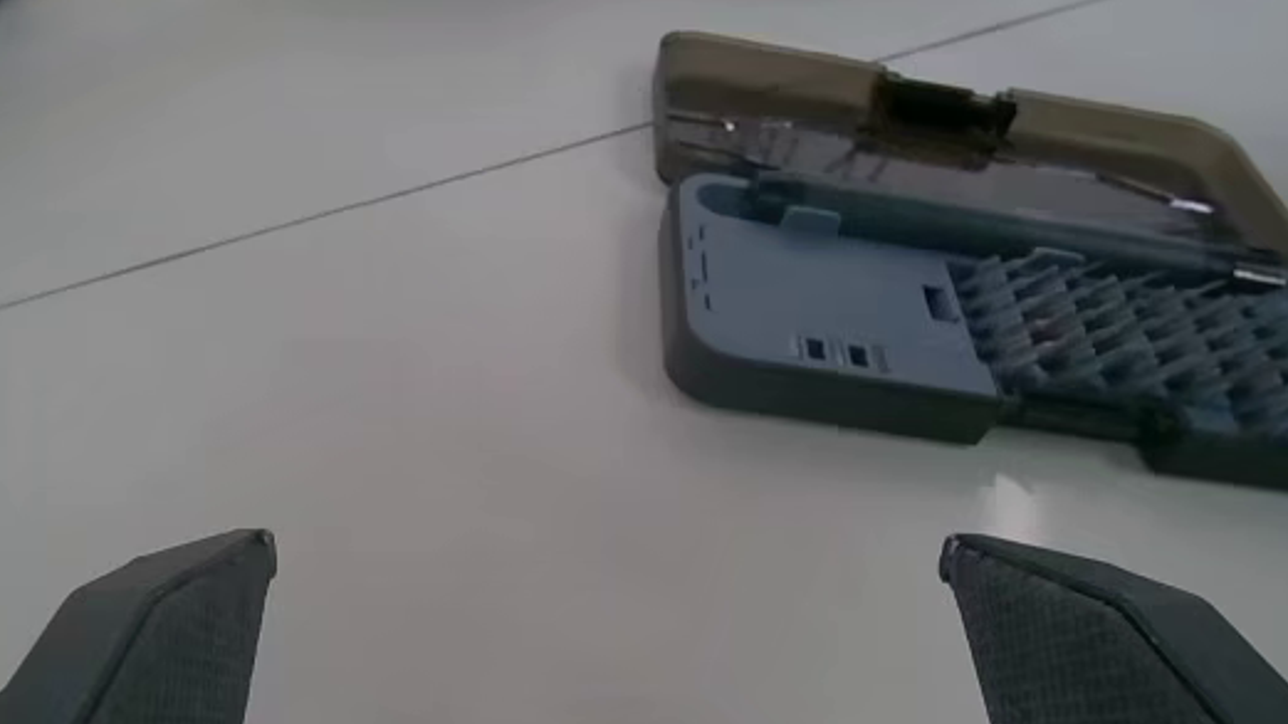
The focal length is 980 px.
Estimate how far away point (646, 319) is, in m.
0.262
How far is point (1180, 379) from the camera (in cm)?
24.1
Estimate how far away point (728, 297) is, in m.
0.243
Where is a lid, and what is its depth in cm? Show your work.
Position in the image: (737, 105)
Edge pixels: (657, 103), (1269, 186)
Size in the image = sqrt((1269 - 657)^2 + (186 - 103)^2) = 618 px
Real size ≈ 21.1 cm
Depth = focal length * real size / size in the image = 980 * 21.1 / 618 = 33.5 cm
